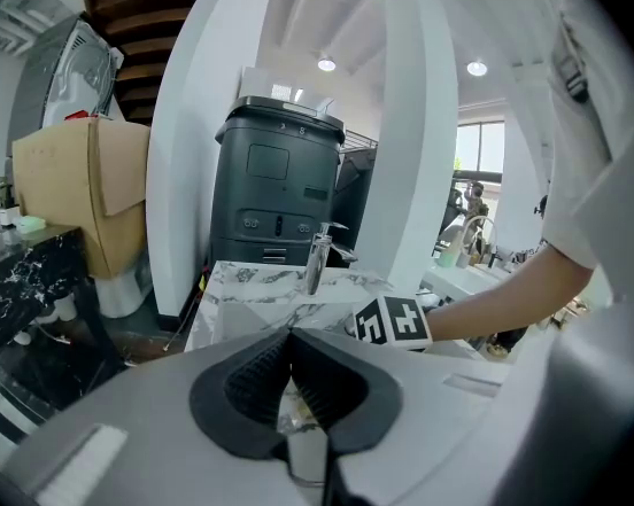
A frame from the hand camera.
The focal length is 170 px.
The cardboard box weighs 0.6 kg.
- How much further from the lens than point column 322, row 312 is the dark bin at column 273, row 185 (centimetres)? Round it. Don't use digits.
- twenty-four centimetres
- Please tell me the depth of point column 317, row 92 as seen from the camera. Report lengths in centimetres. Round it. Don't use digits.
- three hundred seventy-six centimetres
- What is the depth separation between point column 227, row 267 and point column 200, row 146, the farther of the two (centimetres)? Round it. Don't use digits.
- twenty-eight centimetres
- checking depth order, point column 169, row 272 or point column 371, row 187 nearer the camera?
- point column 169, row 272
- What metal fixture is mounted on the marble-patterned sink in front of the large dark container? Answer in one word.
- Faucet
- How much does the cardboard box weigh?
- 0.6 kg
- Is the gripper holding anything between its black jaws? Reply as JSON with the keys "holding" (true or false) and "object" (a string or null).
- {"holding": false, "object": null}
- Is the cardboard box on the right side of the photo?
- No, it's on the left.
